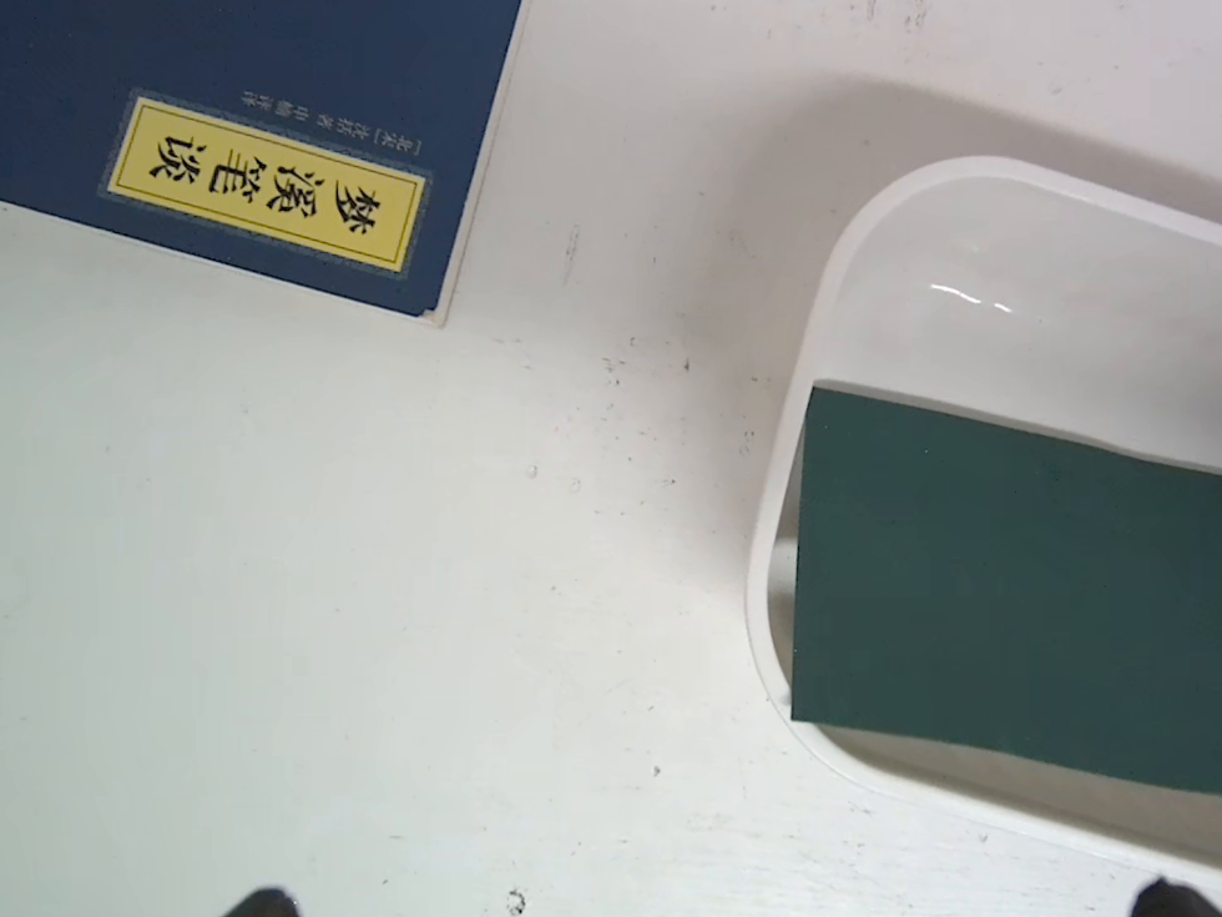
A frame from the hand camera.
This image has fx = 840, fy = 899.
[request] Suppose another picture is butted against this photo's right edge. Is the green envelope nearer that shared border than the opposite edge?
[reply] Yes
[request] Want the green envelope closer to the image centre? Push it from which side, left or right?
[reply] Right
